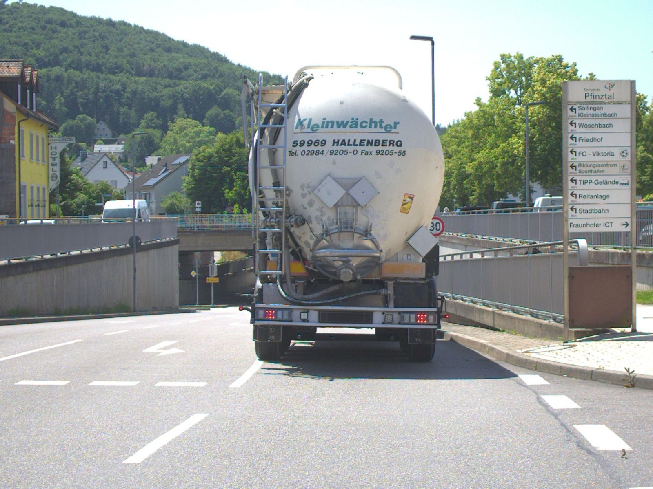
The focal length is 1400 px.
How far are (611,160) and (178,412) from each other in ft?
30.5

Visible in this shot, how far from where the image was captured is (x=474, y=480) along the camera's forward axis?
8.52 m

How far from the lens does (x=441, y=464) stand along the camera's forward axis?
9152 millimetres

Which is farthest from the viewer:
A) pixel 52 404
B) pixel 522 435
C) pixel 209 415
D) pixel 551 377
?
pixel 551 377

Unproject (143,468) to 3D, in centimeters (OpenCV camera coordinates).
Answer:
(-119, 144, 910)

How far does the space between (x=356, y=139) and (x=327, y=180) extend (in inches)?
24.4

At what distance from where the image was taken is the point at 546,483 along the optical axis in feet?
27.4

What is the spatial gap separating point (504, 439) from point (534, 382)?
233 inches

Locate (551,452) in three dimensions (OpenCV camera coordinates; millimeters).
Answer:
(1544, 1421, 9590)

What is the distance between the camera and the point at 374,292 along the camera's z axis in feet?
58.0

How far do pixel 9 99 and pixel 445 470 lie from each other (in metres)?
73.1

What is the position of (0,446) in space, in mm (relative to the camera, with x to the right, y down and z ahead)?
(-2346, 1450, 10101)

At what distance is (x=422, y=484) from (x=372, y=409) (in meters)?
4.39

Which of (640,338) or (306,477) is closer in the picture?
(306,477)

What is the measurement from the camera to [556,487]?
27.3 ft

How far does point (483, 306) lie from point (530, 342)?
1064 cm

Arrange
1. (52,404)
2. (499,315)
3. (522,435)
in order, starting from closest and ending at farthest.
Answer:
(522,435) → (52,404) → (499,315)

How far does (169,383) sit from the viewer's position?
15.7 metres

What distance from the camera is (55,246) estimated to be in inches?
1792

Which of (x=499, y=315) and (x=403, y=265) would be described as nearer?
(x=403, y=265)

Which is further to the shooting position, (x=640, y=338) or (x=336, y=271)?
(x=640, y=338)

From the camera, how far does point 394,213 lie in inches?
671

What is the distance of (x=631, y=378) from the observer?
49.7 feet
